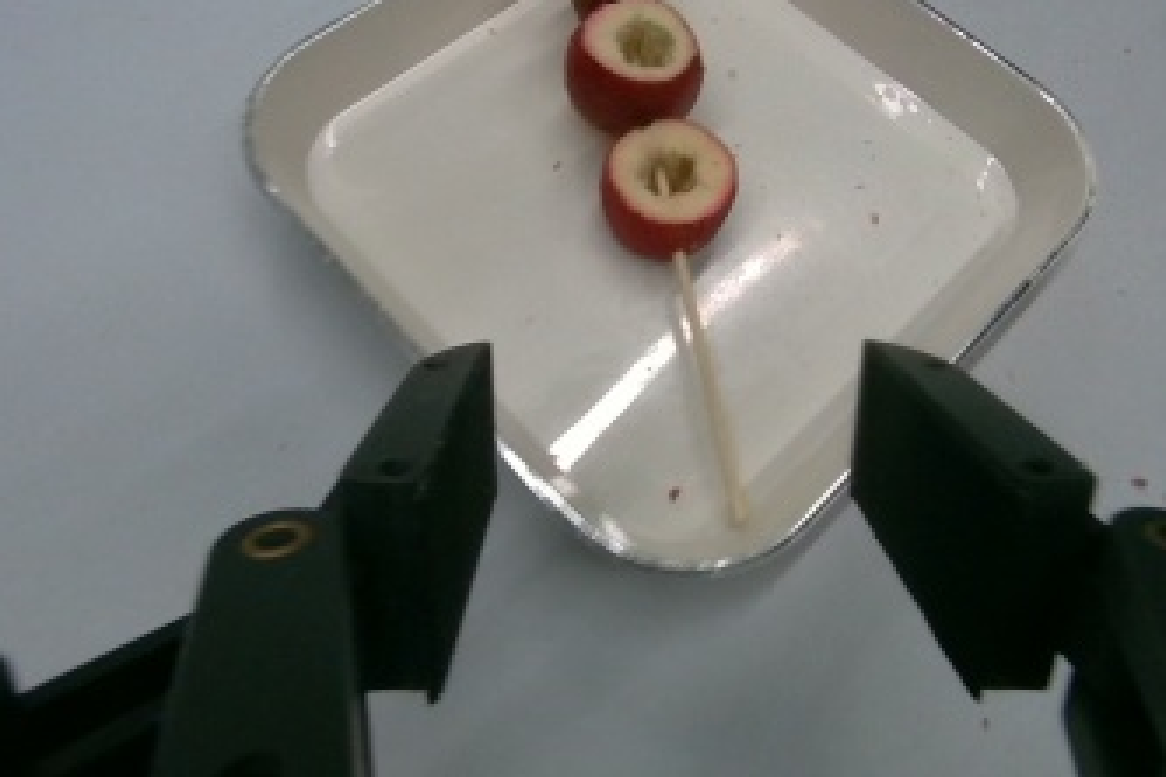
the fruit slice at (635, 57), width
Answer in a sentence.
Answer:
It measures about 3.0 centimeters.
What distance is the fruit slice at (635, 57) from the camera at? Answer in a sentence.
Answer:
The camera is 17.2 centimeters from the fruit slice at (635, 57).
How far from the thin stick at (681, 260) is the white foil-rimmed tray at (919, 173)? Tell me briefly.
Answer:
Somewhere around 6.9 centimeters.
